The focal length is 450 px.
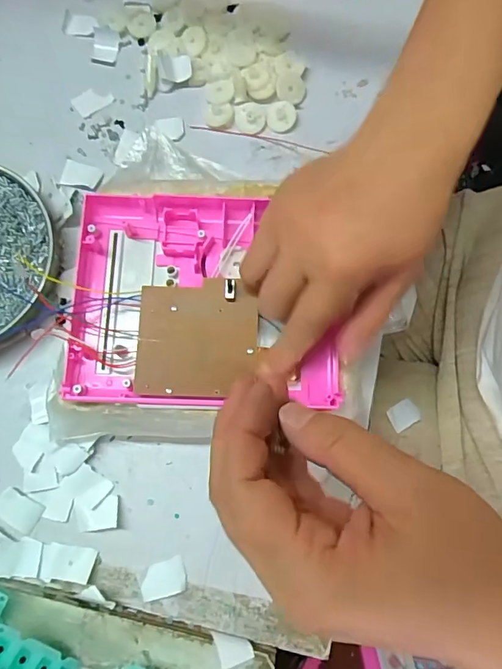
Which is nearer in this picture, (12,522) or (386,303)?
(386,303)

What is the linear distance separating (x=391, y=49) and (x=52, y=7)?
283mm

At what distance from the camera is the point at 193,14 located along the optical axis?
1.201ft

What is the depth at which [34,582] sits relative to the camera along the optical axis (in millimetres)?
281

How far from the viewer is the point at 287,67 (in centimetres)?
35.3

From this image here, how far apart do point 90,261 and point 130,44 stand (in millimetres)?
200

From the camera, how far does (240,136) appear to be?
350mm

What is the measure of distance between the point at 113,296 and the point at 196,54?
219 millimetres

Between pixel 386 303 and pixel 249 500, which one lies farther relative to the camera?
pixel 386 303

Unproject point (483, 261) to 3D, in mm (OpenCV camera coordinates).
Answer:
(190, -60, 369)

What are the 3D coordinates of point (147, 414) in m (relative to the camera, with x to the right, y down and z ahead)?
(-0.062, 0.048, 0.271)

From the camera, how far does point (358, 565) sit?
0.146m

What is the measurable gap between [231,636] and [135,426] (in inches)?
5.52

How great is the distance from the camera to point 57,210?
12.82 inches

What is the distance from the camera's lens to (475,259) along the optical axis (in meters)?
0.384

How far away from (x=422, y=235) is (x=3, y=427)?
0.284m

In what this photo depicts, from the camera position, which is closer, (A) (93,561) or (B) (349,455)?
(B) (349,455)

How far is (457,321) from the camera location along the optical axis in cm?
37.8

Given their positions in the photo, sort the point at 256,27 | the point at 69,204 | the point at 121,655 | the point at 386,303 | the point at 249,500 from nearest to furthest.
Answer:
the point at 249,500
the point at 386,303
the point at 121,655
the point at 69,204
the point at 256,27

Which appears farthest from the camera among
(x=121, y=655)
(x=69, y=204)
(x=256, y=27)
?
(x=256, y=27)

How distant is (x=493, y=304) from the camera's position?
0.311 meters

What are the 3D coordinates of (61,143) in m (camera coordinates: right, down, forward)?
(-0.147, -0.148, 0.351)

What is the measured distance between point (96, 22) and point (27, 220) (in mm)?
183
